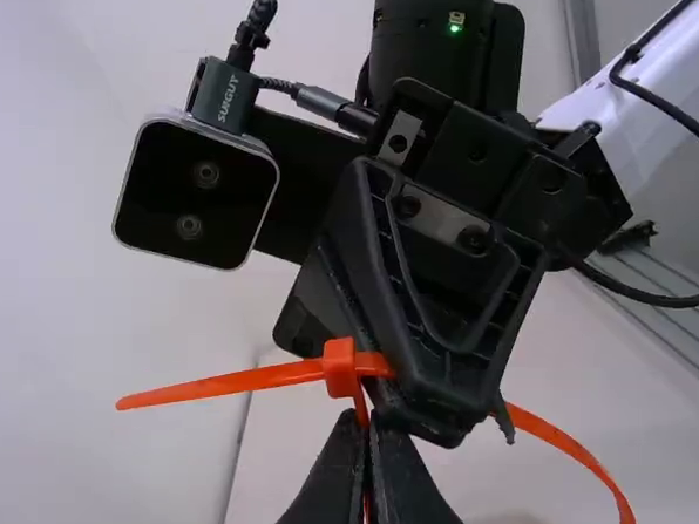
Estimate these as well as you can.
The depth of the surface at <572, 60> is 79.0 centimeters.
